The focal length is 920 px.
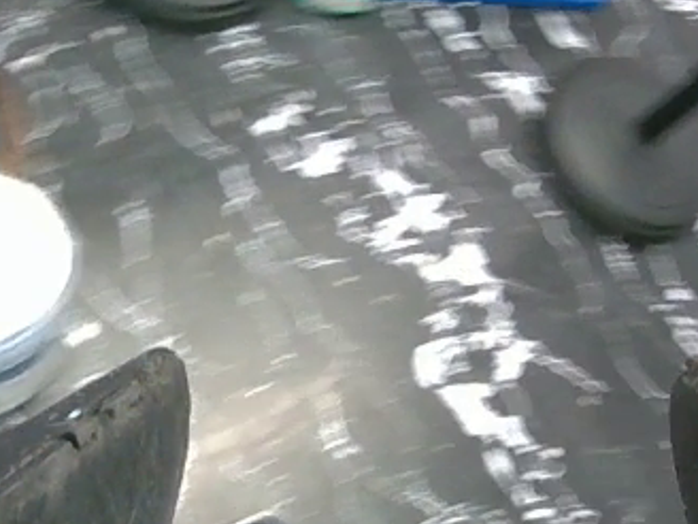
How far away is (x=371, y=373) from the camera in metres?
0.40

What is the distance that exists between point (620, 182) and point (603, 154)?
1.7 centimetres

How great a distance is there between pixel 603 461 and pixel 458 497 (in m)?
0.08

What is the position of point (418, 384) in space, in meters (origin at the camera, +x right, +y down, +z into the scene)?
(0.031, 0.054, 0.403)

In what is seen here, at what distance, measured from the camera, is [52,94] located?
408 mm

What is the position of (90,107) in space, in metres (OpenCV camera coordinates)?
(-0.110, -0.067, 0.411)

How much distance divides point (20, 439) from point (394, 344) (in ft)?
1.00

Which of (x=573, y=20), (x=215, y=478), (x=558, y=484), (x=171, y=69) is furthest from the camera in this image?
(x=573, y=20)

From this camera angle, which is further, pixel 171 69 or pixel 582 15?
pixel 582 15

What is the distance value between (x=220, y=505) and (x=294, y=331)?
0.08 metres

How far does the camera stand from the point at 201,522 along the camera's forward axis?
352 mm

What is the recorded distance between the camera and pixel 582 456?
1.350 feet

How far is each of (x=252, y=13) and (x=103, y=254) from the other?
0.486 feet

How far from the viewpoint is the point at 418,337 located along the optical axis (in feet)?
1.35

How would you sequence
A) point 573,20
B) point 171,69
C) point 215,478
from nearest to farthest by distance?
point 215,478 → point 171,69 → point 573,20

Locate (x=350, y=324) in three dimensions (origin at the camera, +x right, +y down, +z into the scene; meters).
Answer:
(0.002, 0.027, 0.405)

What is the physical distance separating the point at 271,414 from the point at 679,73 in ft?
1.09

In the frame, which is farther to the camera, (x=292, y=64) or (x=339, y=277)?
(x=292, y=64)

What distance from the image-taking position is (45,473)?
99mm

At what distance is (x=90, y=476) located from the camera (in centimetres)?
11.2

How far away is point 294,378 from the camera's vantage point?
38.7cm

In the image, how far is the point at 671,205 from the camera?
471mm
